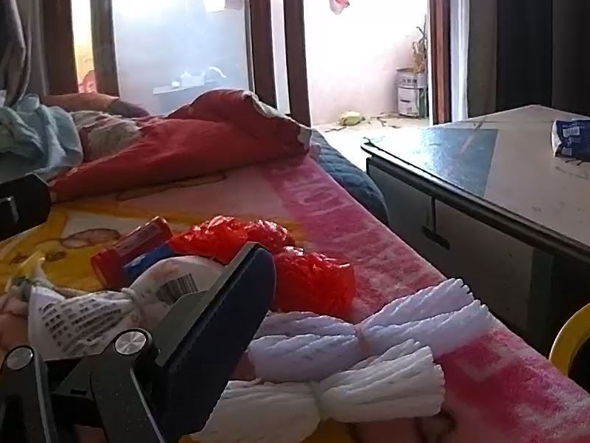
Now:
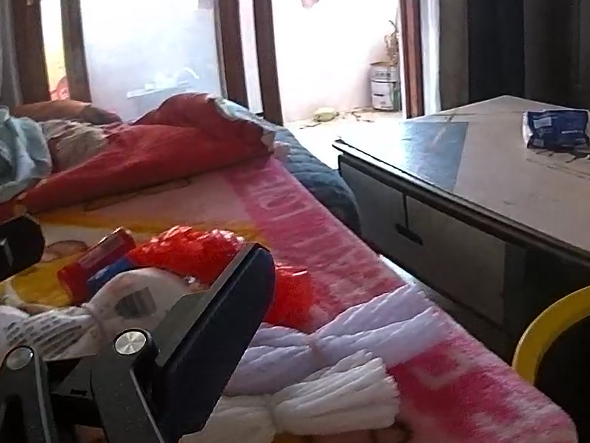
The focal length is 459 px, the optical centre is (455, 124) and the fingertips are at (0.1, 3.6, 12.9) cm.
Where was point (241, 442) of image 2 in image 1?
[284, 429]
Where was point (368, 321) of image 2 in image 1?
[414, 313]
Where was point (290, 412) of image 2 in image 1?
[338, 399]
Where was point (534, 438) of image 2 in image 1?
[574, 428]
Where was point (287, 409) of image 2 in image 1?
[334, 395]
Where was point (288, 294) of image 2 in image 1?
[333, 286]
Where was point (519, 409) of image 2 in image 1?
[560, 400]
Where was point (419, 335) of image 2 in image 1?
[466, 327]
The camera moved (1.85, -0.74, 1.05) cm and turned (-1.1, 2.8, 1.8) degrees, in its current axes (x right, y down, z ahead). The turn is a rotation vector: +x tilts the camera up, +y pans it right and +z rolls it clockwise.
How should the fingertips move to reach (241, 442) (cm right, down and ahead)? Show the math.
Match in image 1: (284, 429)
Lens distortion: too large to triangulate
Depth ≈ 17.0 cm
Right of the camera ≈ -10.8 cm
Down from the camera ≈ 16.0 cm
Offset = (right, down, depth) - fingertips = (-10.8, 16.0, 17.0) - (0.1, 3.6, 12.9) = (-10.9, 12.4, 4.1) cm
Between the fingers? no
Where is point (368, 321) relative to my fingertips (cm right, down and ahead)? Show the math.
Match in image 1: (414, 313)
Lens distortion: too large to triangulate
Depth ≈ 25.9 cm
Right of the camera ≈ -5.3 cm
Down from the camera ≈ 12.1 cm
Offset = (right, down, depth) - fingertips = (-5.3, 12.1, 25.9) - (0.1, 3.6, 12.9) = (-5.4, 8.5, 13.0) cm
Between the fingers? no
